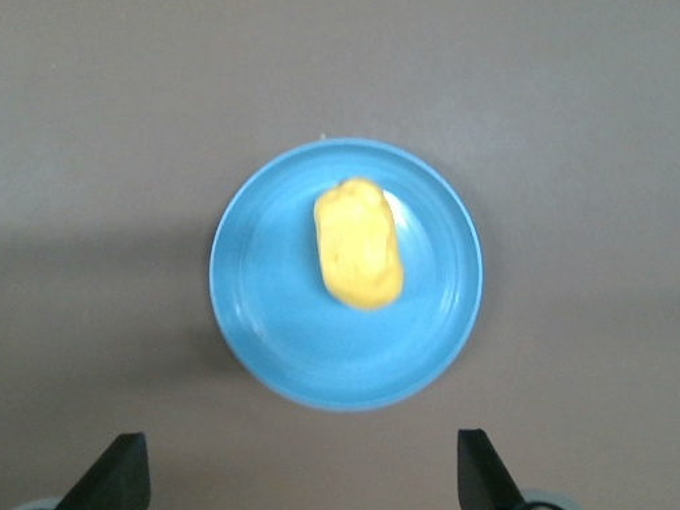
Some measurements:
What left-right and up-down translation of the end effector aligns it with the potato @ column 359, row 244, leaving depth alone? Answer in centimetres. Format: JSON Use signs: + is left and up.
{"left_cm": -2.8, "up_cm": 4.0}

